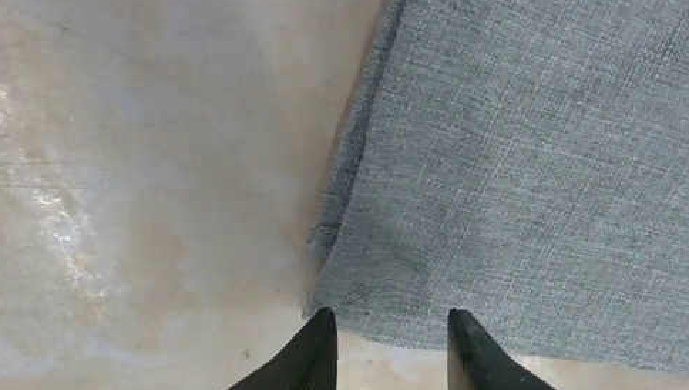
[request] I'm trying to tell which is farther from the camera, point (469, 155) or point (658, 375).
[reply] Farther: point (658, 375)
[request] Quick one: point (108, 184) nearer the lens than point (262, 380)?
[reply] no
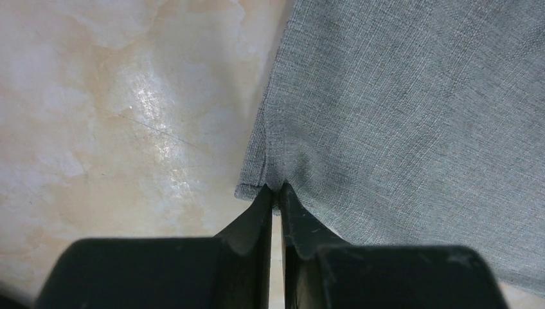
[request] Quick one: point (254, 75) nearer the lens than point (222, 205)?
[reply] yes
